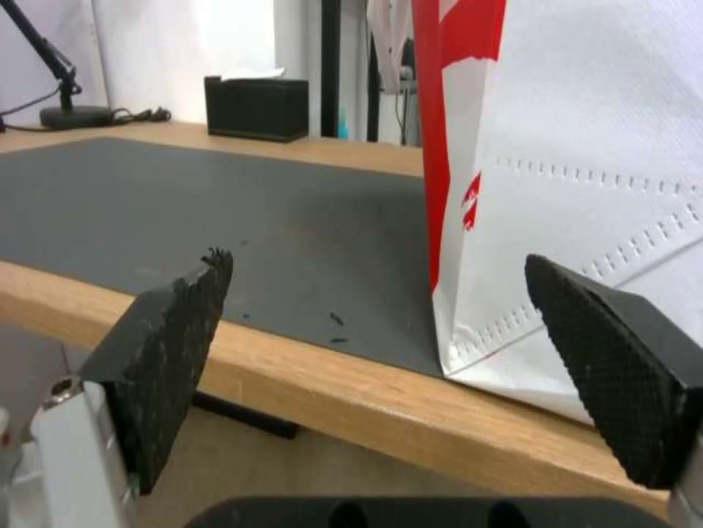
Query: Checking: how far is pixel x=568, y=339 from pixel x=188, y=119, in millimeters?
Result: 1059 mm
Query: How long would a straight line from pixel x=51, y=462 to pixel x=664, y=458 be, in millimeters?
Result: 125 mm
Query: What's the depth to pixel x=162, y=383, in millimeters?
Result: 89 mm
Query: Work out which of pixel x=664, y=458 and pixel x=108, y=48 is closer to the camera.
Result: pixel x=664, y=458
Query: Along the viewing direction, how far away is pixel x=188, y=119, in millimeters?
Result: 973 mm
